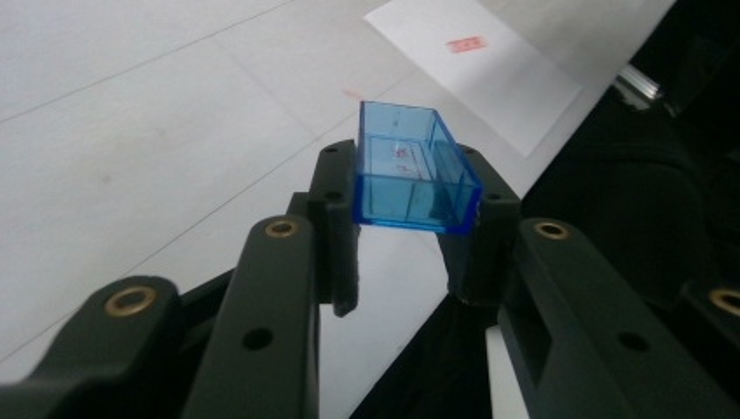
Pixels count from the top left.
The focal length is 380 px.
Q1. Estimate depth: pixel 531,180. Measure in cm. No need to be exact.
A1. 25cm

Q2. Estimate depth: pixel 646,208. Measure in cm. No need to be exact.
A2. 25cm

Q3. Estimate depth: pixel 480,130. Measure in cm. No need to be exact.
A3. 25cm

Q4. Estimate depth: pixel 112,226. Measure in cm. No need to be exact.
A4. 16cm

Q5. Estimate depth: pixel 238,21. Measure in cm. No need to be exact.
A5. 23cm

